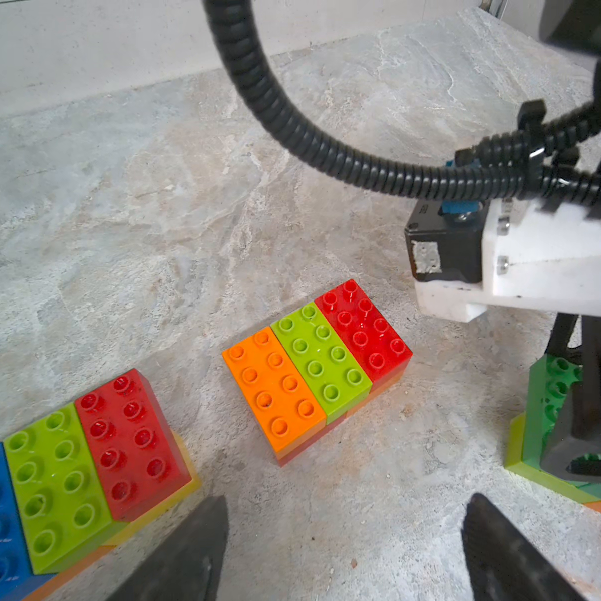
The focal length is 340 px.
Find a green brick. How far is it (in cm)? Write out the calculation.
Pixel: (60, 499)
Edges: (26, 427), (83, 557)
Apparent size = √((83 − 26)² + (557 − 427)²) = 142 px
True size ≈ 6.5 cm
Depth = focal length × true size ÷ apparent size = 340 × 6.5 ÷ 142 = 15.6 cm
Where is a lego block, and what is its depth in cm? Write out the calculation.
Pixel: (337, 380)
Edges: (295, 311), (352, 406)
Apparent size = √((352 − 295)² + (406 − 311)²) = 111 px
True size ≈ 6.4 cm
Depth = focal length × true size ÷ apparent size = 340 × 6.4 ÷ 111 = 19.6 cm
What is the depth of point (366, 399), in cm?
21.1
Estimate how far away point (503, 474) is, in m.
0.204
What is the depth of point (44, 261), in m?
0.258
